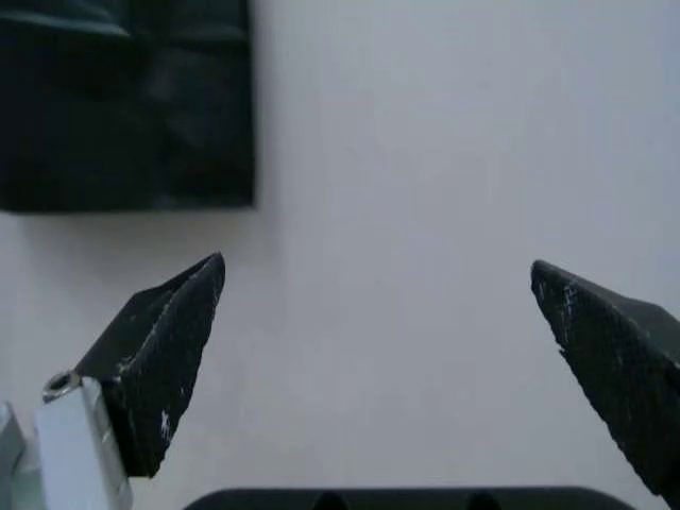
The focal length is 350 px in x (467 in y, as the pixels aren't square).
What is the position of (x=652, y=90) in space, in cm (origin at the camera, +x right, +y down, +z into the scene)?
(26.2, -10.3, 28.1)

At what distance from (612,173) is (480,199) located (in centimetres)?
11.2

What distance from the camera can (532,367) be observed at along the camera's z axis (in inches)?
13.48

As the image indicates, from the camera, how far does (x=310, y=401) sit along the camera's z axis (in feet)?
1.253

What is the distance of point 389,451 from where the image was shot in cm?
38.3

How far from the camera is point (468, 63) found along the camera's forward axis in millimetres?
291

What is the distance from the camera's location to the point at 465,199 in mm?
315

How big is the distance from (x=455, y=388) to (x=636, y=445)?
29.3 centimetres

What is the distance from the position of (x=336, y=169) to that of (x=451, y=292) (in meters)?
0.142

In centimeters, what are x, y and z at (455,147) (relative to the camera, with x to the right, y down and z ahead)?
(10.7, -7.4, 30.6)

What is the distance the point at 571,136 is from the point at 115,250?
463mm

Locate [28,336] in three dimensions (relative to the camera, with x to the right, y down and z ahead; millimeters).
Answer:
(-373, 71, 416)

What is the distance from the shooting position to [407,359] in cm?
35.6

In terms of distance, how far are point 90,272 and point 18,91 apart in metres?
0.151

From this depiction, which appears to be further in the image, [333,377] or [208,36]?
[333,377]

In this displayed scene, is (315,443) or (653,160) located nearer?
(653,160)

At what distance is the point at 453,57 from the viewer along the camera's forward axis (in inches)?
11.45

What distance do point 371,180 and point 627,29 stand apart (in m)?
0.223

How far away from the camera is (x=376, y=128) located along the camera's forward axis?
0.310m

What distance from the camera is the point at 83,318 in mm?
404
